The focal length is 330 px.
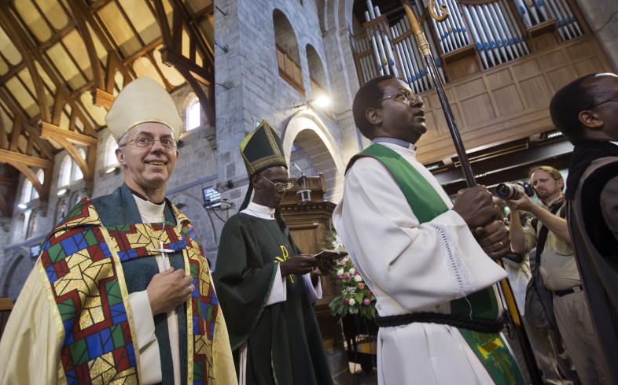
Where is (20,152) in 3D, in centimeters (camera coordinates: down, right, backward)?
(-149, -1077, -1188)

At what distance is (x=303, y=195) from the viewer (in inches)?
171

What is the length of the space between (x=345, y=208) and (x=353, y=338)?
12.2 ft

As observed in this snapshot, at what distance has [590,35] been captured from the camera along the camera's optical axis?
6250 mm

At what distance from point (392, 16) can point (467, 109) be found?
6.51 m

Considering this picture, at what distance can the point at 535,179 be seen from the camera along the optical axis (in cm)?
243

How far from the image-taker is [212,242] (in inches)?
303

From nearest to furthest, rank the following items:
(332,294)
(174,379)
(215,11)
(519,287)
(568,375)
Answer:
1. (174,379)
2. (568,375)
3. (519,287)
4. (332,294)
5. (215,11)

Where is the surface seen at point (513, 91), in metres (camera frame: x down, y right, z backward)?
(-1.91, 3.84, -6.46)

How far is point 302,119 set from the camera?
6019 millimetres

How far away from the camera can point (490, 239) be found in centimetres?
93

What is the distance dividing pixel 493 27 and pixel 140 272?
834 cm

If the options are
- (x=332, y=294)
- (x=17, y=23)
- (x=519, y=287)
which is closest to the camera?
(x=519, y=287)

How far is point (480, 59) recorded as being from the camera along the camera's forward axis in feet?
22.5

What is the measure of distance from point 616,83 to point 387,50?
7.26 meters

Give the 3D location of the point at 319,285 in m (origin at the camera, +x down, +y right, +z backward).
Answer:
(0.58, 0.06, -2.11)

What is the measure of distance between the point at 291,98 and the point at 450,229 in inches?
217

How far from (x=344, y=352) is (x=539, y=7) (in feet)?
24.2

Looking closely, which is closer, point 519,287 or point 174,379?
point 174,379

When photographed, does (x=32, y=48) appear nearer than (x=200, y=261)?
No

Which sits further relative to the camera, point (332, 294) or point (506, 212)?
point (332, 294)

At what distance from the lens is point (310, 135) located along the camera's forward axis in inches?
259

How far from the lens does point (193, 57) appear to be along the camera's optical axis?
27.5 feet
